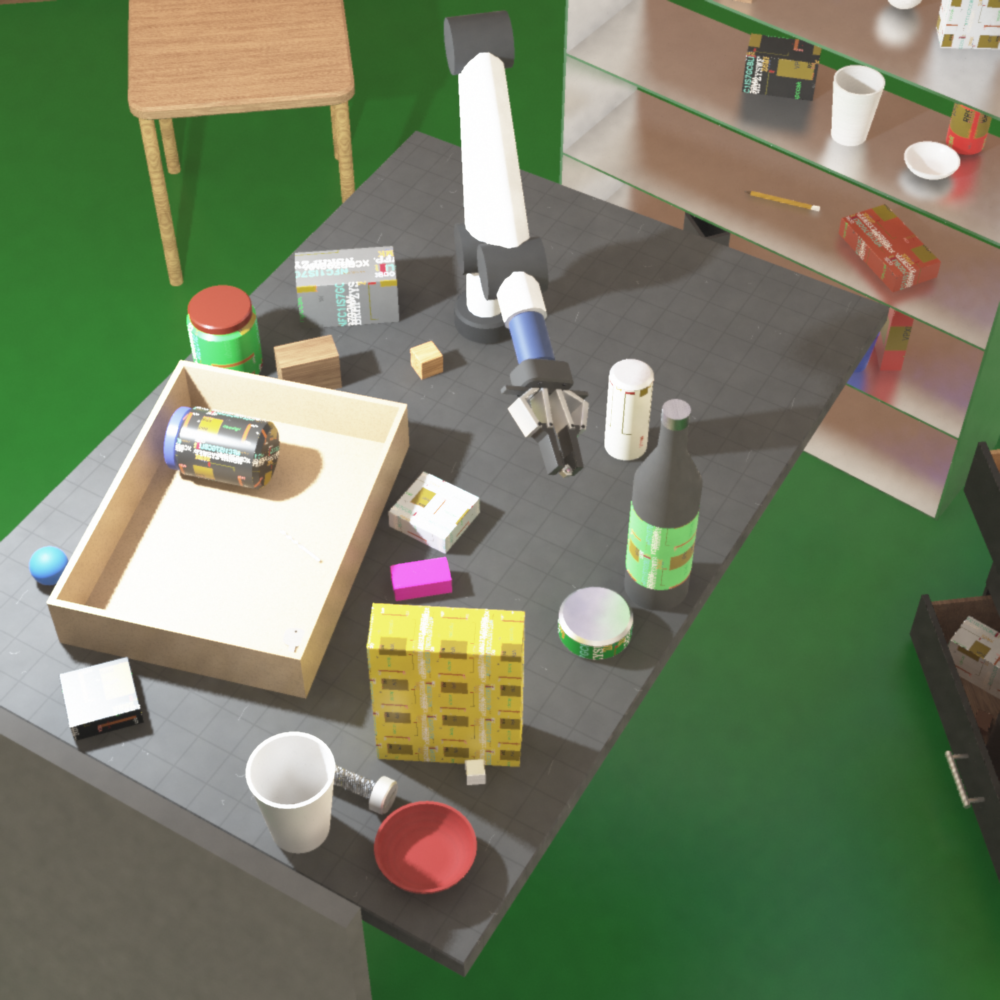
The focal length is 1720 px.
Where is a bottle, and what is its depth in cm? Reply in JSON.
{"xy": [664, 516], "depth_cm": 188.6}
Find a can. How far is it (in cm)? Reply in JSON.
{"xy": [628, 409], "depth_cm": 209.5}
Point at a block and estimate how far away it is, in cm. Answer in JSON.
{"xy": [427, 360], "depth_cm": 224.2}
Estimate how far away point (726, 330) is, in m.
2.326
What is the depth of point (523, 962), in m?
2.655
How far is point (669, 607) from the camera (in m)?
2.014
